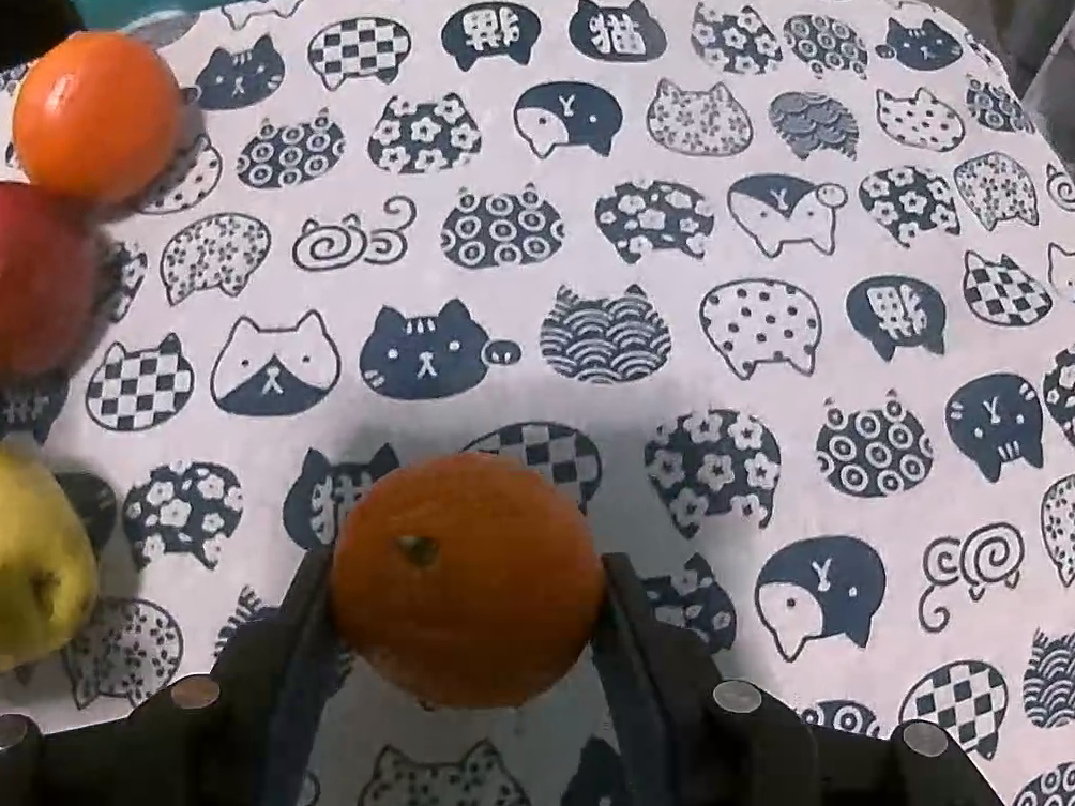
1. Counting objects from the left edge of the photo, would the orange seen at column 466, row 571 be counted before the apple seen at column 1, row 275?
No
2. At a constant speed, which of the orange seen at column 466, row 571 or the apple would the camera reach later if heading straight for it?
The apple
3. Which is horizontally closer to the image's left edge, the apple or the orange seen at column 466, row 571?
The apple
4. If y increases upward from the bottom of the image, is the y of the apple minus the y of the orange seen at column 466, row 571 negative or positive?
Positive
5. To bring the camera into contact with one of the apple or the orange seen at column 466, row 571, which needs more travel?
The apple
